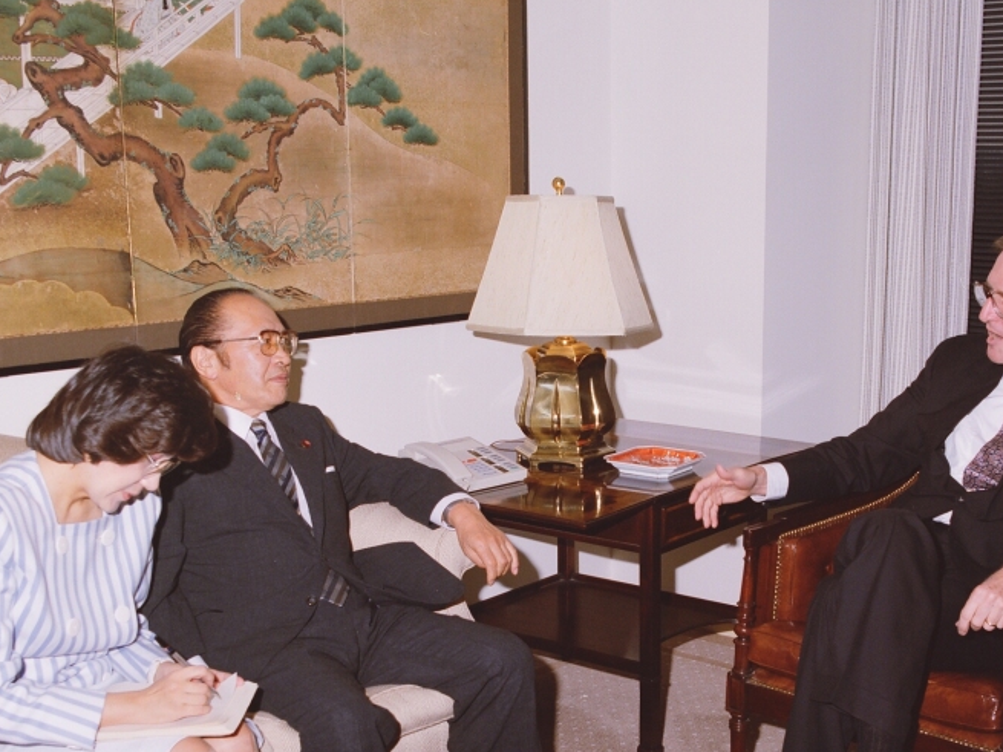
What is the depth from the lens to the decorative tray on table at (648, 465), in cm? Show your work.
Opposite edges: (605, 456), (691, 466)
Physical size across the view ≈ 22.8 cm
Size in the image = √((691 − 605)² + (466 − 456)²) = 87 px
Focal length ≈ 1340 px
Distance from the camera = focal length × physical size ÷ size in the image = 1340 × 22.8 ÷ 87 = 351.2 cm
